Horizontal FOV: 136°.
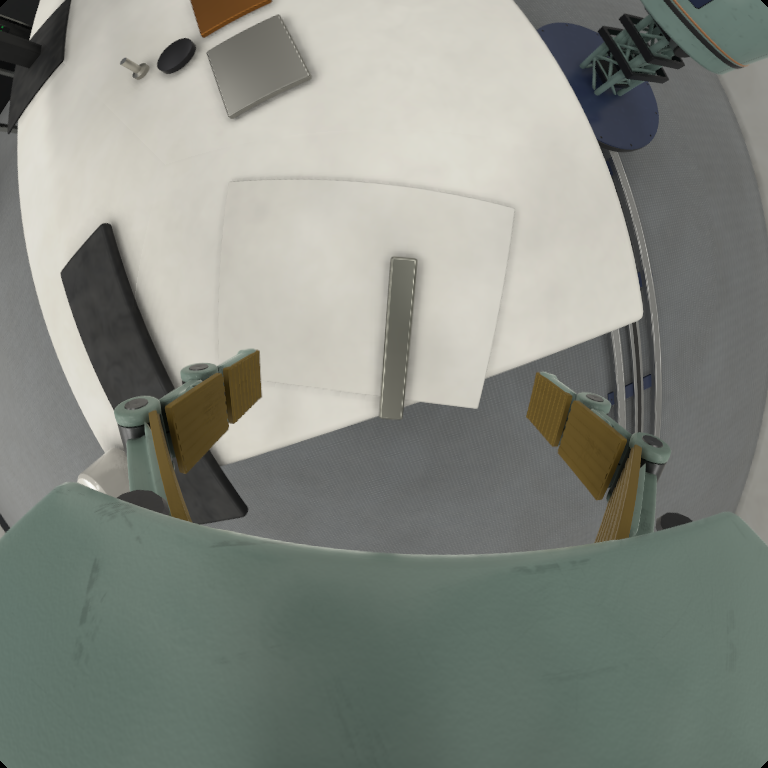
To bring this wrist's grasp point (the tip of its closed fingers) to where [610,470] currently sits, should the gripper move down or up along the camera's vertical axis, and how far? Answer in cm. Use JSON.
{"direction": "down", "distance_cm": 3.7}

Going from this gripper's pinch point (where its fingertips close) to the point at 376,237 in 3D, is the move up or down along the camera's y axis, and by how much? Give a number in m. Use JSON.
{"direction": "up", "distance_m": 0.141}

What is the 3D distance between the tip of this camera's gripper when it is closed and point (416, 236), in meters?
0.17

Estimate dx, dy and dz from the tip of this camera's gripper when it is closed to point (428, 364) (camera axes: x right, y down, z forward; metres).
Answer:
(0.037, -0.020, 0.134)

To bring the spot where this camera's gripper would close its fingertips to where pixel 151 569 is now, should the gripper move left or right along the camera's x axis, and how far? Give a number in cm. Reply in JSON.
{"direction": "left", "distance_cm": 3.2}

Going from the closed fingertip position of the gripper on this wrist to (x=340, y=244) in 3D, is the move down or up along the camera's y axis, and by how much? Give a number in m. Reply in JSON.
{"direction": "up", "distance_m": 0.136}

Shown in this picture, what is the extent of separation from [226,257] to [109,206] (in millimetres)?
222

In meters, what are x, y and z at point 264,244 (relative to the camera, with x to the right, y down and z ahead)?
(-0.122, -0.142, 0.295)

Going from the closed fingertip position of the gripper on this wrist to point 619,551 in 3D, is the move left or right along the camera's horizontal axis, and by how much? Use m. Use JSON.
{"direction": "right", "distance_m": 0.020}

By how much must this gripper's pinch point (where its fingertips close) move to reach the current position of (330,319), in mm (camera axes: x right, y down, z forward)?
(-63, -65, 121)

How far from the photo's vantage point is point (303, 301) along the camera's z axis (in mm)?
315

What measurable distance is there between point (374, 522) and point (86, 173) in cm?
149.7

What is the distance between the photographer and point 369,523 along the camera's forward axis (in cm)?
136.9

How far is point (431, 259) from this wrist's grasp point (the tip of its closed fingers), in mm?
159

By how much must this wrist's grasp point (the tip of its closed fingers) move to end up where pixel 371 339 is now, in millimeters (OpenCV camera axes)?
(-22, -45, 127)

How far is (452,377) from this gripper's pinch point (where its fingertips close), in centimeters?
15.2

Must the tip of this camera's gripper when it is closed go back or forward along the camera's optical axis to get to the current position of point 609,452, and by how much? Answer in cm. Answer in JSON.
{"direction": "back", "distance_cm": 8.6}

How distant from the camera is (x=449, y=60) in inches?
8.57

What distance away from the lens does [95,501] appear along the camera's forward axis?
0.03 m

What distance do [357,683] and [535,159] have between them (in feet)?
1.26
